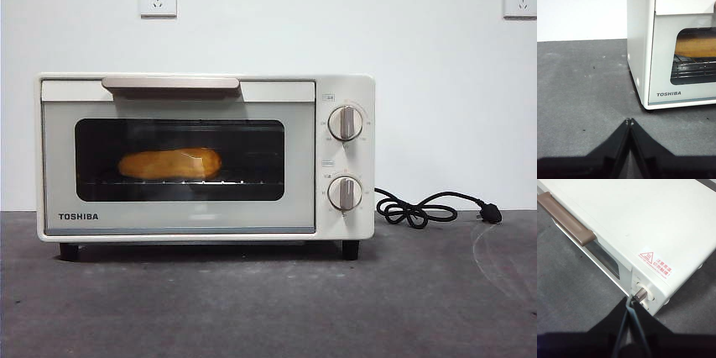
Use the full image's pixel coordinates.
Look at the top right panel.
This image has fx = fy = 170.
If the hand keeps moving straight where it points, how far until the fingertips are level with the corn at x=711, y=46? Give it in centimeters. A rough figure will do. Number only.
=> 16
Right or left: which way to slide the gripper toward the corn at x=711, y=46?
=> right
